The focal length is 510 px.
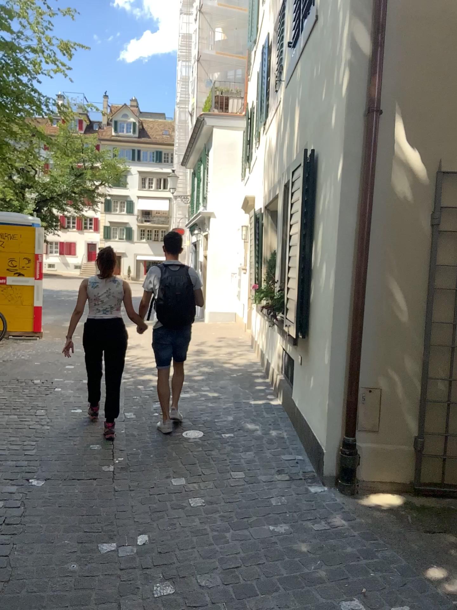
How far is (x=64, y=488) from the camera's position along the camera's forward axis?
335 cm

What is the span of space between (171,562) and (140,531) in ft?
1.12

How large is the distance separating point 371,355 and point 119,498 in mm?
1887

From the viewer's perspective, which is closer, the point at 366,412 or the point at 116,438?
the point at 366,412

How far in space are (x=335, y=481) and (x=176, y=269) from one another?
2.14m

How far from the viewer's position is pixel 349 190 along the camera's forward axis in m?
3.32

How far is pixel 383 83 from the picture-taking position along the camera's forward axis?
3281mm

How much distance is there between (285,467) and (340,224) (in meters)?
1.80

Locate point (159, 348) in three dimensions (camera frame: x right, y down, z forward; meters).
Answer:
(-0.62, 0.40, 4.55)

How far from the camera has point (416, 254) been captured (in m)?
3.33

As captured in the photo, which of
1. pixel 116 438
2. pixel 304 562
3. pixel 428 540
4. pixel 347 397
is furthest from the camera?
pixel 116 438

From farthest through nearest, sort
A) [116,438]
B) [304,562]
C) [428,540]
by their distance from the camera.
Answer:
[116,438] > [428,540] > [304,562]

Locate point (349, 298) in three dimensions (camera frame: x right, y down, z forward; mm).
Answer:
(793, -35, 3367)

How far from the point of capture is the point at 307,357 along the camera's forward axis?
411 cm

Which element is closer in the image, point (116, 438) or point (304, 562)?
point (304, 562)

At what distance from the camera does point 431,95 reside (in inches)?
128

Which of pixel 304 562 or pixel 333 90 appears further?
pixel 333 90

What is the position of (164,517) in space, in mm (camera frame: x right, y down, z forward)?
(-386, 1264, 3023)

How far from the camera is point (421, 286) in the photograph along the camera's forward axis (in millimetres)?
3344

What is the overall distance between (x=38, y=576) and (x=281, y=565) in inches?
46.2

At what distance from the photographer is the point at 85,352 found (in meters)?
4.59

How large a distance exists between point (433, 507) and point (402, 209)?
1910mm

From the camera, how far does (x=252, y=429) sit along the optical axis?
15.2 ft
